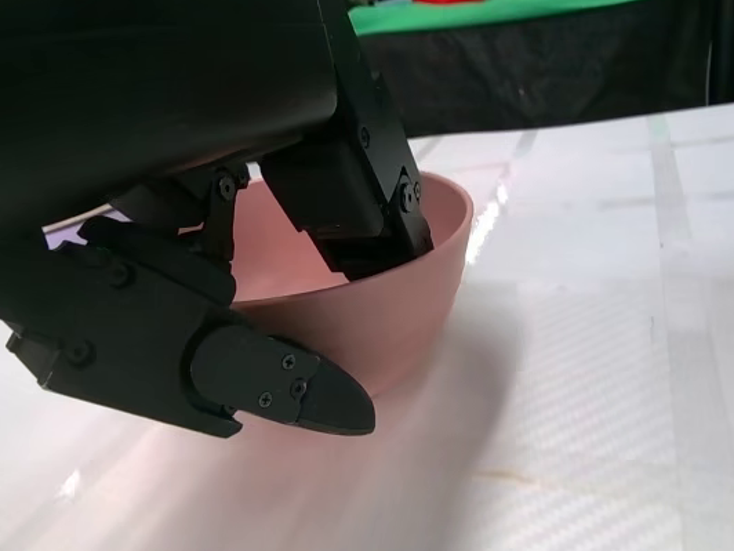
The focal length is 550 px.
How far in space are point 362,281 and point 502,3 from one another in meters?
0.65

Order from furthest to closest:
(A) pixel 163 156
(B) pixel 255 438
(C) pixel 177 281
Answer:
(B) pixel 255 438 → (C) pixel 177 281 → (A) pixel 163 156

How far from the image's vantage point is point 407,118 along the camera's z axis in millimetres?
735

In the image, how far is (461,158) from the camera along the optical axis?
41.2 cm

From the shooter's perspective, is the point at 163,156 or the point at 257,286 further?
the point at 257,286

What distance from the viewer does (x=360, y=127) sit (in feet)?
0.35

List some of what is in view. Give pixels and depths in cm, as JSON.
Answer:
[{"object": "pink bowl", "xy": [429, 263], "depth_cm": 13.4}]

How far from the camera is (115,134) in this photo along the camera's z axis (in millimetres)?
61

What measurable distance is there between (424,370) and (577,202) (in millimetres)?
154

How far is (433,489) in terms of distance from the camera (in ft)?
0.46

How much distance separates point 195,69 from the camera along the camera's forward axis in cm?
6.6

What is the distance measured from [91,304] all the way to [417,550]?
0.09m

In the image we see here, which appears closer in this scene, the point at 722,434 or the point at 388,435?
the point at 722,434

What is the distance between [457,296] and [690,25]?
20.53 inches

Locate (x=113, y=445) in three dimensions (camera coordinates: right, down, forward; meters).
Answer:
(-0.087, 0.059, 0.186)

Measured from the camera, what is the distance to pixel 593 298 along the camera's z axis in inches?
8.01

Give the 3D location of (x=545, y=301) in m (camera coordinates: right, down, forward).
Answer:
(0.067, 0.010, 0.209)

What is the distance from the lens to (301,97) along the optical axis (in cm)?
8.1
